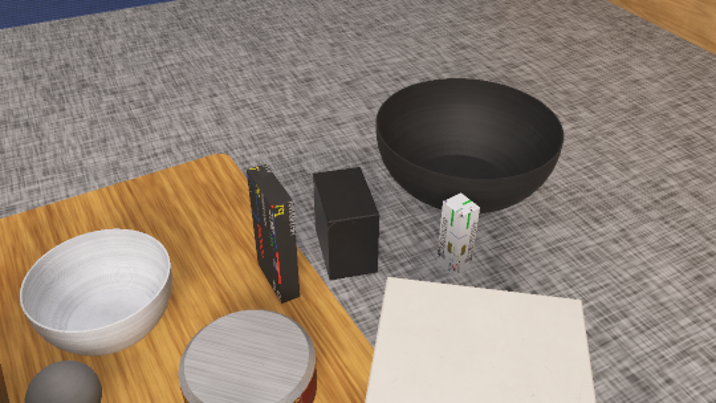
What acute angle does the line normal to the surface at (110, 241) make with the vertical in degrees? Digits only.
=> 84
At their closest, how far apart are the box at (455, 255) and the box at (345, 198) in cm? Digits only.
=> 4.9
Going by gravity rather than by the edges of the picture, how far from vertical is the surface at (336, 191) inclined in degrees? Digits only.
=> 90
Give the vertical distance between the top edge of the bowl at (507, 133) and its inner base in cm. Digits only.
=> 6.4
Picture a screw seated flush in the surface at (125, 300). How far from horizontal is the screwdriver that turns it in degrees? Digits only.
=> 90
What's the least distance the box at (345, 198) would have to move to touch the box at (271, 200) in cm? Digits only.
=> 2.7
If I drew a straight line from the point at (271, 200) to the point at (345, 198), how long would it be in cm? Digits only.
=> 7.5
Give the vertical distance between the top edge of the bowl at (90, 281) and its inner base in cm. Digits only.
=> 4.4
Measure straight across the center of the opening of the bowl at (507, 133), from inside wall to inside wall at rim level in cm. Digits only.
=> 15.9
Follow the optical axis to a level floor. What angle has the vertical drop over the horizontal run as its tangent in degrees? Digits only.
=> 39
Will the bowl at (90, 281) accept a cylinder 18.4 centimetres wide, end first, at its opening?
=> Nope.
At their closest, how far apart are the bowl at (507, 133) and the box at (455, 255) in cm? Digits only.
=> 1.3
